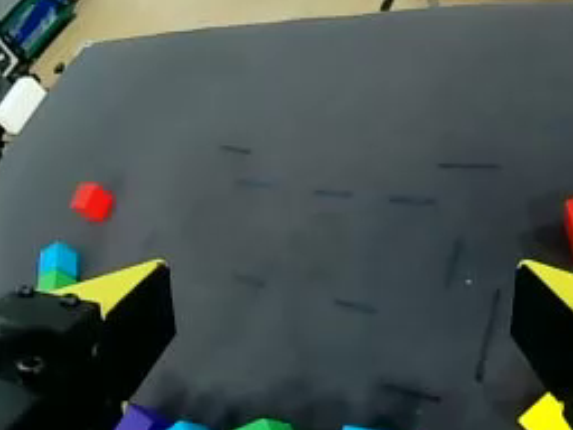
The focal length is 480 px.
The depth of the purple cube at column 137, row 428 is thirty centimetres.
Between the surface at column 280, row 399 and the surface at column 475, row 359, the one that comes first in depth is the surface at column 475, row 359.
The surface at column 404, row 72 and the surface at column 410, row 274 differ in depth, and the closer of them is the surface at column 410, row 274.
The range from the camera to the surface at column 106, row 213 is forty-nine centimetres.
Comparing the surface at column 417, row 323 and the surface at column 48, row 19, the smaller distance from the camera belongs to the surface at column 417, row 323.
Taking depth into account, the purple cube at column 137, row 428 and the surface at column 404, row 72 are thirty-six centimetres apart.
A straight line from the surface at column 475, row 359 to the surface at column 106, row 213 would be thirty-nine centimetres long.
